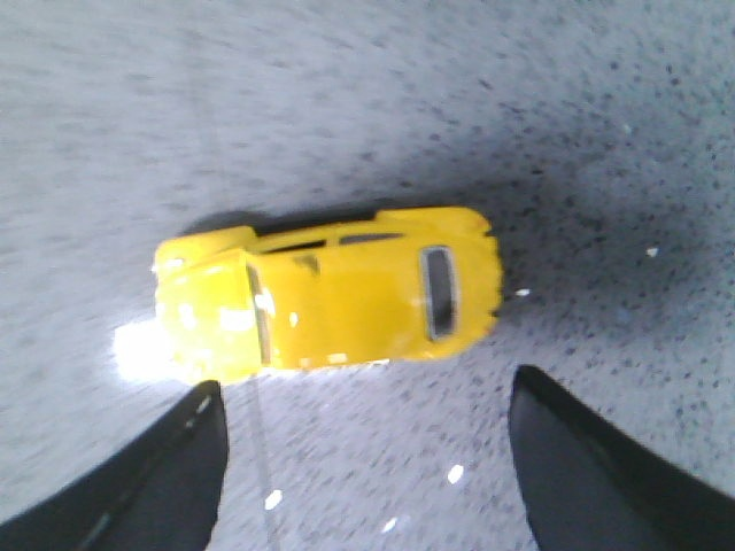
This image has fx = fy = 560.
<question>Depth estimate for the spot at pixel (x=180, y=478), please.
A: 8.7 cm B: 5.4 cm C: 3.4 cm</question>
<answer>A: 8.7 cm</answer>
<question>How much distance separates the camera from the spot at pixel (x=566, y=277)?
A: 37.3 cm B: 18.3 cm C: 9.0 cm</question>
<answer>B: 18.3 cm</answer>
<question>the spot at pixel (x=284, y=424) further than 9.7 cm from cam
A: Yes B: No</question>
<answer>A: Yes</answer>
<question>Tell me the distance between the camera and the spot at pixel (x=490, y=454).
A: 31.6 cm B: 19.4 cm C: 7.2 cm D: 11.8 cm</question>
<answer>B: 19.4 cm</answer>
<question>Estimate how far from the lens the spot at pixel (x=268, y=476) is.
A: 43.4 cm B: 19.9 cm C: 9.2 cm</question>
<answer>B: 19.9 cm</answer>
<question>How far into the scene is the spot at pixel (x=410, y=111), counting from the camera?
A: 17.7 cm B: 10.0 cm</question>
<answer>A: 17.7 cm</answer>
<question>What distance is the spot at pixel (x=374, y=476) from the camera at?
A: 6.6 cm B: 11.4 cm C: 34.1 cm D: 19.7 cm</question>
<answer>D: 19.7 cm</answer>
